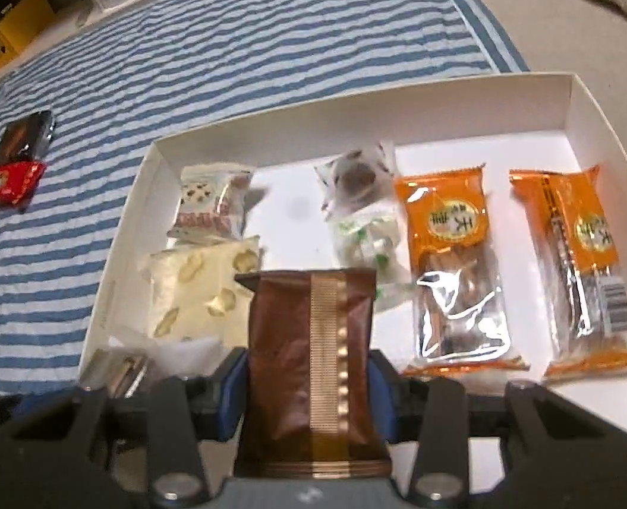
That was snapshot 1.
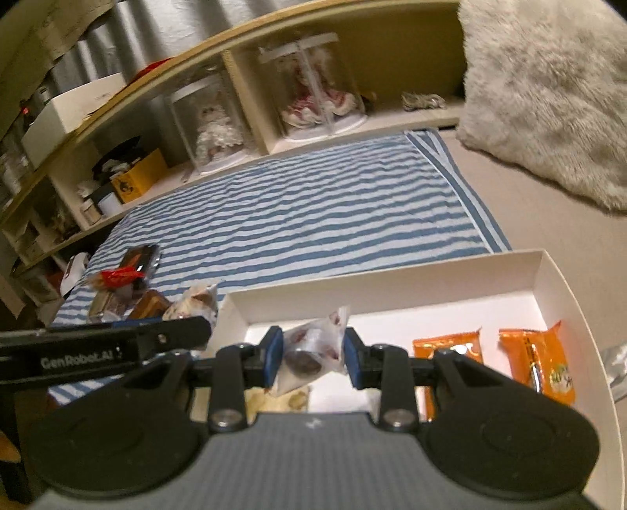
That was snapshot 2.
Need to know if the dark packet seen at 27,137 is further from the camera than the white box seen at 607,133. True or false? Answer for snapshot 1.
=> True.
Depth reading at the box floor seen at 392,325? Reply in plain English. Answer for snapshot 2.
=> It's roughly 10.2in from the lens.
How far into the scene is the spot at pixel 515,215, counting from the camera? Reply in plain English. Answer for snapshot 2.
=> It's 12.4in away.
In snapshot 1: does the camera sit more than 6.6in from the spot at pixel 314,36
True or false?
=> True.
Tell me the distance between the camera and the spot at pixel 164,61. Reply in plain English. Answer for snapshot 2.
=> Close to 19.6in.
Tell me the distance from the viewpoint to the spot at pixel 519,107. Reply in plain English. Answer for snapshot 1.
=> Maybe 11.0in.
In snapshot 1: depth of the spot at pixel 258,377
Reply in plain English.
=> Approximately 4.8in.
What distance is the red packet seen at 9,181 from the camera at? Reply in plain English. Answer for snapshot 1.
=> Around 15.8in.
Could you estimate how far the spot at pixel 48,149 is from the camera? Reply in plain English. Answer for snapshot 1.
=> Estimated at 17.6in.
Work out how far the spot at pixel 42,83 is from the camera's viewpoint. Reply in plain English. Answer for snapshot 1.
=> Its depth is about 21.2in.
